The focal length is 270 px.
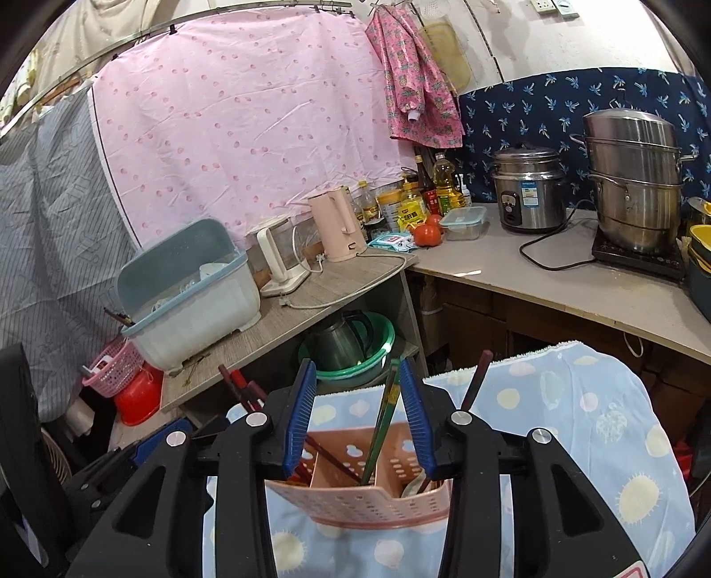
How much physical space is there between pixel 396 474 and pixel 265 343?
0.441 meters

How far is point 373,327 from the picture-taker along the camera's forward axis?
0.976 metres

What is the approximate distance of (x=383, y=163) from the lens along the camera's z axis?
1.115 metres

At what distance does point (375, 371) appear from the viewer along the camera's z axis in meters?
0.851

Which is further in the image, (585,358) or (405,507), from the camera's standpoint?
(585,358)

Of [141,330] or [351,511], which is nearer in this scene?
[351,511]

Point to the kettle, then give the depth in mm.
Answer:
(336, 224), 881 mm

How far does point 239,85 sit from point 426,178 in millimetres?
820

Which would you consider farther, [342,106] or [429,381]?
[342,106]

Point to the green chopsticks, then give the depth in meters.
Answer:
[384, 413], 0.209 meters

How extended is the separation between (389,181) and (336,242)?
45.3cm

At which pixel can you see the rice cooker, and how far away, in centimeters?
(528, 190), 64.4 centimeters

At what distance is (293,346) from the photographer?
102.3 centimetres

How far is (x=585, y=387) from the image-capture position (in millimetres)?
278

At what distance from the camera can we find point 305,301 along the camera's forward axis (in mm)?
742

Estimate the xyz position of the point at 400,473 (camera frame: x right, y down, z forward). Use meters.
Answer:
(0.050, 0.201, 0.270)

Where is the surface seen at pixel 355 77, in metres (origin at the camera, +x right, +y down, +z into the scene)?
(-0.010, -0.969, 0.917)

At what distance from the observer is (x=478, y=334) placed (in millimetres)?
873

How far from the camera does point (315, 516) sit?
26.3 centimetres

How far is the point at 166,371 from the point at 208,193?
556 millimetres
